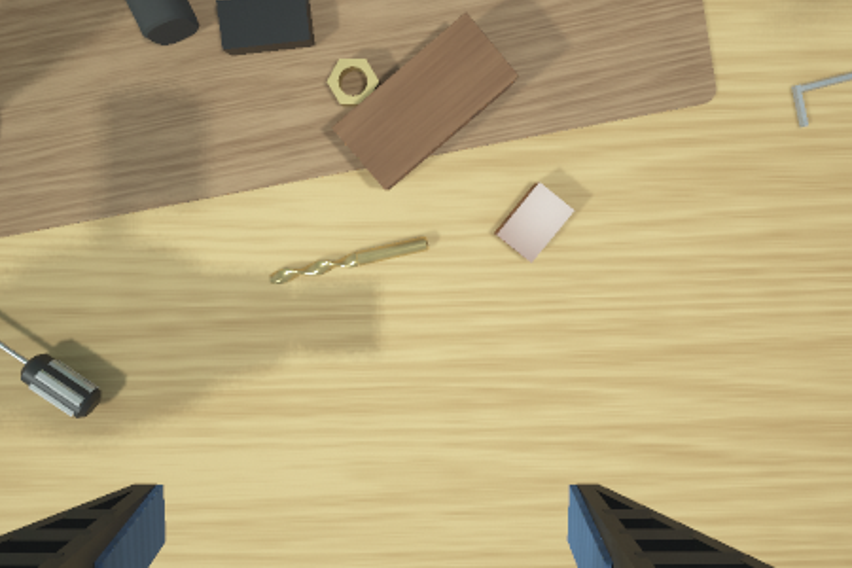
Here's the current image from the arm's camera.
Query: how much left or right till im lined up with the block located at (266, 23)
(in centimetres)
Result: 7.6 cm left
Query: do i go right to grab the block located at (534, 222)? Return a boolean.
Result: true
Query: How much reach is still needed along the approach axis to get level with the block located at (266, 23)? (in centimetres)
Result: about 24.7 cm
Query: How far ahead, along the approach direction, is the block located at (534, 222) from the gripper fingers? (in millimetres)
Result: about 244 mm
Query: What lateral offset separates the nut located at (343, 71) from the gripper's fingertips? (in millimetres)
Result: 33 mm left
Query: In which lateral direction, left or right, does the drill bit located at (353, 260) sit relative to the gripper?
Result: left
